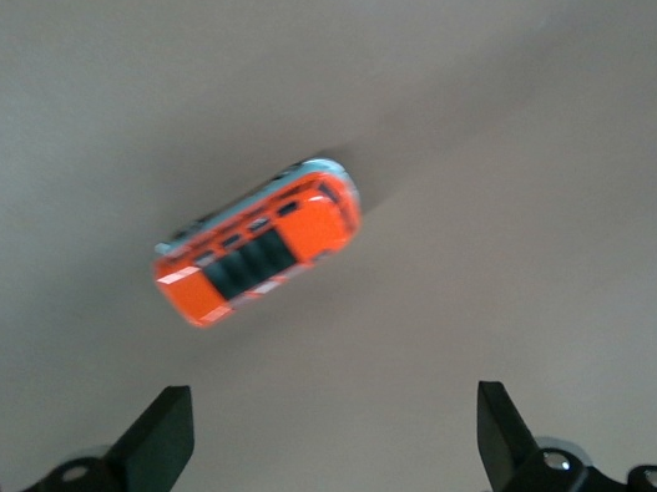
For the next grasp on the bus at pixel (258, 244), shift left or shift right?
left

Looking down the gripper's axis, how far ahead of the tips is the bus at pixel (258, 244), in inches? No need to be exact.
4

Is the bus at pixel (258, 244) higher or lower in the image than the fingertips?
higher

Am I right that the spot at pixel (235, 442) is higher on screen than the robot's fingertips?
no

